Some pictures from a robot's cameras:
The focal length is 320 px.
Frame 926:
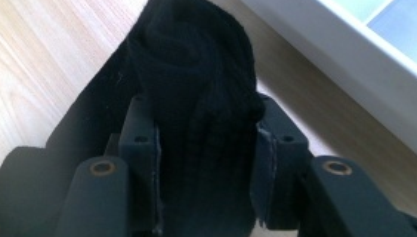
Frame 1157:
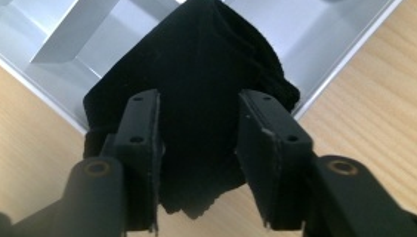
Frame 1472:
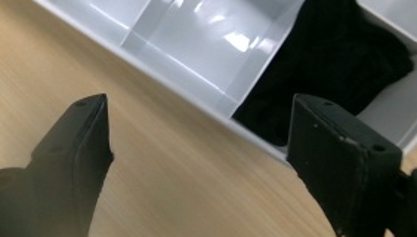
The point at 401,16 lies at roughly 7.8 inches from the camera.
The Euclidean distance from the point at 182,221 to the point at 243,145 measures 2.5 inches.
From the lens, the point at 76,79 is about 7.8 inches away.
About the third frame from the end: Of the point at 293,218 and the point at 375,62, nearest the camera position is the point at 293,218.
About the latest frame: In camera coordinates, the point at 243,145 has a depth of 8.3 inches.
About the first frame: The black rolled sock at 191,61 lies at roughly 3.5 inches from the camera.
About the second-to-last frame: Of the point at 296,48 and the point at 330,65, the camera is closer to the point at 330,65.
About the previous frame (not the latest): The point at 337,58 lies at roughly 6.2 inches from the camera.
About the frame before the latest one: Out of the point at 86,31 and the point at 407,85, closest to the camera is the point at 86,31.
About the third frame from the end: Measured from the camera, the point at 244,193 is 3.7 inches away.
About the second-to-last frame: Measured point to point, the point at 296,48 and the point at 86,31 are 5.6 inches apart.
